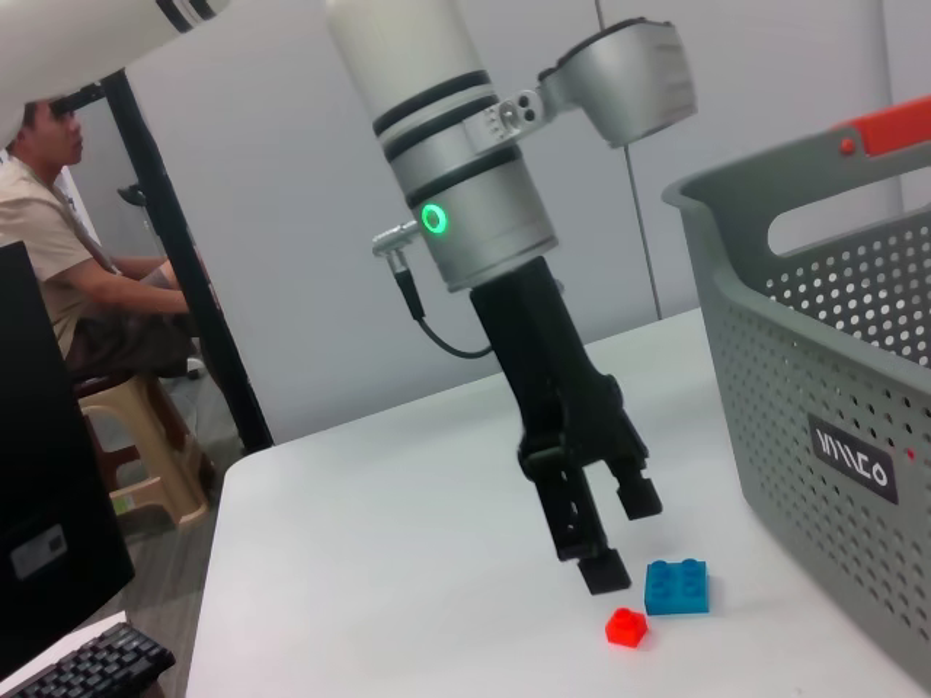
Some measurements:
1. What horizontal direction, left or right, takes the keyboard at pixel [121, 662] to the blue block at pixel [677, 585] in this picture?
Right
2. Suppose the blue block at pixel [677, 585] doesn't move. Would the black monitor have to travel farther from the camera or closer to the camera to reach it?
Closer
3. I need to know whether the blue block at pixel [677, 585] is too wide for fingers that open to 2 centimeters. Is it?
Yes
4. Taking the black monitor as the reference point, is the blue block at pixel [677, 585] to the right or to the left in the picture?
Right
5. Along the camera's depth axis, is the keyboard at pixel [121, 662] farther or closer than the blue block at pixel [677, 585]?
Farther
